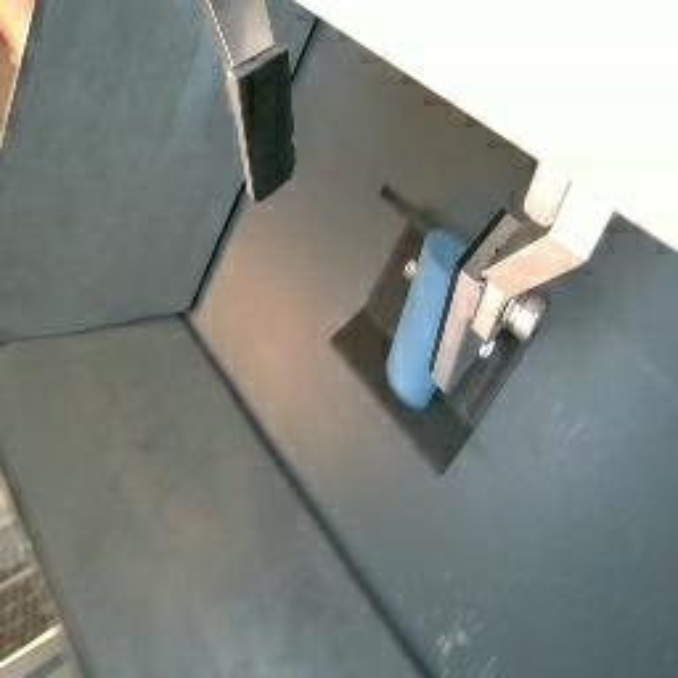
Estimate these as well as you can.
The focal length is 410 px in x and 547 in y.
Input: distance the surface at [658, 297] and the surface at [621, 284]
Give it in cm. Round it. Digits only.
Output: 2
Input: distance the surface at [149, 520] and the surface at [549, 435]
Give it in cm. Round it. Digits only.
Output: 35
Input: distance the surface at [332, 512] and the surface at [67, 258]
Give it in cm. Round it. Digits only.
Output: 34
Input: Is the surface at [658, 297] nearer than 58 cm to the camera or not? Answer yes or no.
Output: Yes.
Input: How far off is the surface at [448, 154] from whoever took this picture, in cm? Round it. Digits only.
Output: 33
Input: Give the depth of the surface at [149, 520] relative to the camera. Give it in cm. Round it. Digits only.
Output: 38
